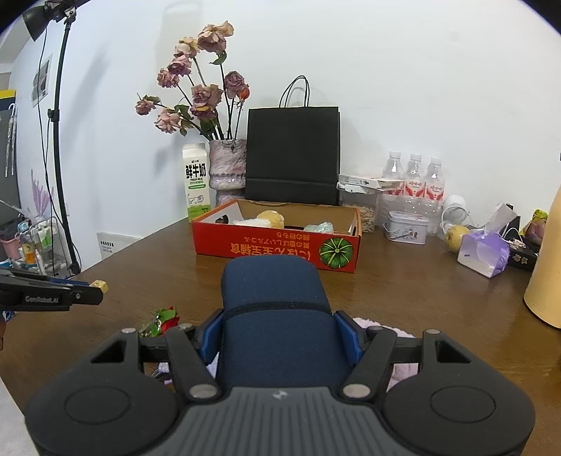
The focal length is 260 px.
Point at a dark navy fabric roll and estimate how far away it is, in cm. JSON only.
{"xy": [281, 336], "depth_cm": 11.0}
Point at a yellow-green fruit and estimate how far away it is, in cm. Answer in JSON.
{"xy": [454, 235], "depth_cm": 53.0}
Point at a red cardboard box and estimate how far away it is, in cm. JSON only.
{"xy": [217, 238], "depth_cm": 49.9}
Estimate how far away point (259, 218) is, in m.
0.59
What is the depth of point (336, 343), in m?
0.11
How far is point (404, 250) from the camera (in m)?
0.56
